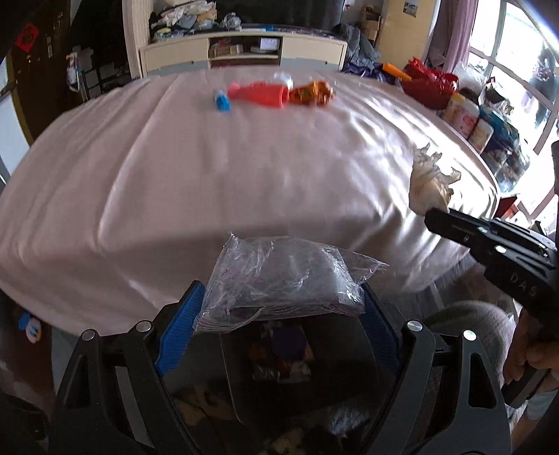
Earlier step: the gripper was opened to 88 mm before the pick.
what depth is the orange snack wrapper at (311, 93) at
Answer:
27.2 cm.
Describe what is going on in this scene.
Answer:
A long table with a pale pinkish cloth fills much of a cluttered room, with a few small colourful items at its far end. In front of the table, a gripper with blue fingertips holds something crumpled and see-through above a dark opening. On the right, a person's hand holds another black device near a crumpled pale item.
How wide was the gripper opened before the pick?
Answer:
88 mm
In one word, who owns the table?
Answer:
Unknown
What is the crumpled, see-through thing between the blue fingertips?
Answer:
It is a clear plastic wrapper.
